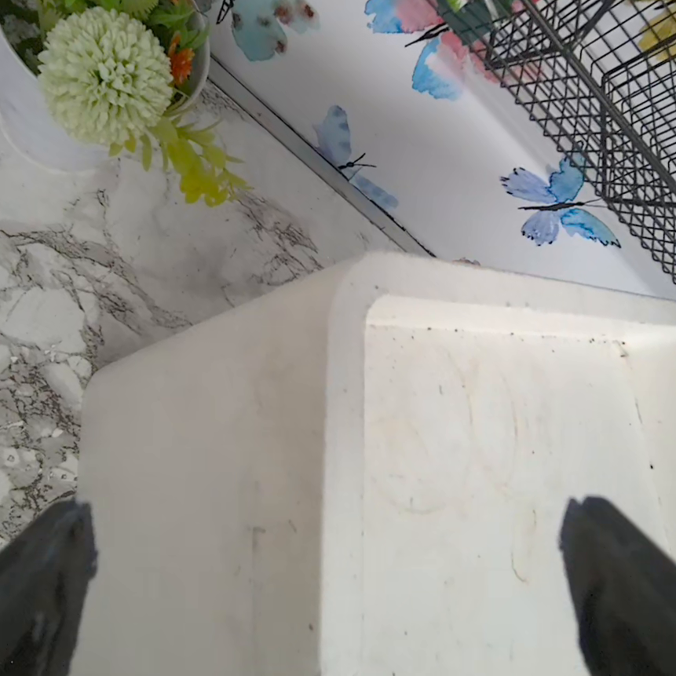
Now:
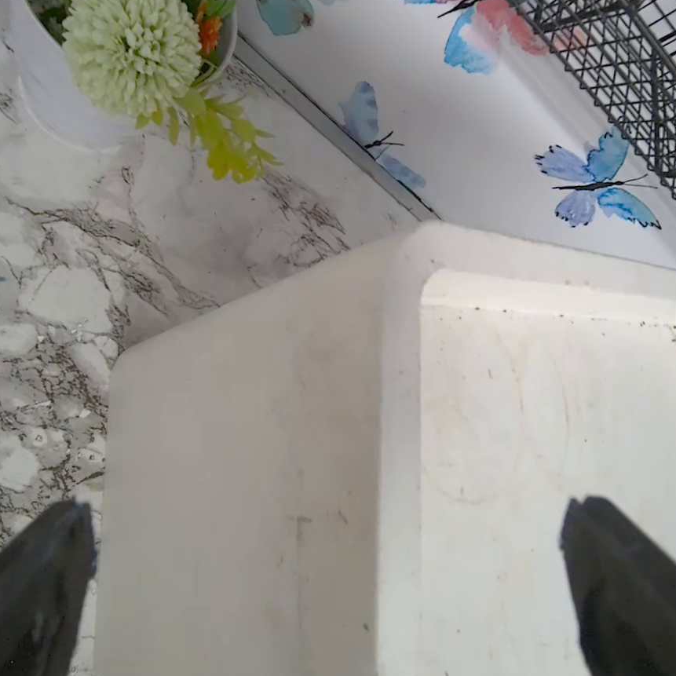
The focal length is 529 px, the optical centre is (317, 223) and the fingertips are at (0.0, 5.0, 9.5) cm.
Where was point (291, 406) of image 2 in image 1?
[248, 423]
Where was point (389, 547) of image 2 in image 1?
[333, 553]
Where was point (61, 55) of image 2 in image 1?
[36, 85]
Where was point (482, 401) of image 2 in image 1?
[432, 416]
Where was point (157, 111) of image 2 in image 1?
[129, 140]
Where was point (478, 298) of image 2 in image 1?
[429, 319]
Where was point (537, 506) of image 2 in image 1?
[485, 514]
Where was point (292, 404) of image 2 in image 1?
[249, 421]
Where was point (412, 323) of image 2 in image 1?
[357, 345]
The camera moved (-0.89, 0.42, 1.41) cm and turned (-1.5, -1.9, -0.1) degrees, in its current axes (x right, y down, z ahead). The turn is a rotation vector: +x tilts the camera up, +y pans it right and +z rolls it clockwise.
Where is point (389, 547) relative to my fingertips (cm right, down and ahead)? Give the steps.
In image 1: (333, 553)
Lens distortion: small
With the camera's turn undone = (333, 553) rotated by (1.5, 1.9, 0.1) degrees = (350, 535)
Shift in x = 350 - 389 = -39 px
Pixels from centre = 350 - 317 = 33 px
Depth = (focal length · move right - pixels from centre · move ahead) / shift = (529 · (-0.89) - 33 · 1.41) / (-39) = (-470.81 - 46.53) / (-39) = -517.34 / (-39) = 13.3 cm
Right of the camera ≈ 1.8 cm
Down from the camera ≈ 7.6 cm
From the fingertips = (right, down, depth) - fingertips = (1.8, 7.6, 13.3) - (0.0, 5.0, 9.5) = (1.8, 2.6, 3.8) cm
Is that point where the fingertips would close? no
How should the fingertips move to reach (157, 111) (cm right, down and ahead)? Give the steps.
In image 1: (129, 140)
Lens distortion: small, but non-square pixels can throw off triangulation
Depth by eye ≈ 29.0 cm
Right of the camera ≈ -8.8 cm
Down from the camera ≈ -5.7 cm
From the fingertips = (right, down, depth) - fingertips = (-8.8, -5.7, 29.0) - (0.0, 5.0, 9.5) = (-8.8, -10.7, 19.5) cm
Is that point where the fingertips would close? no
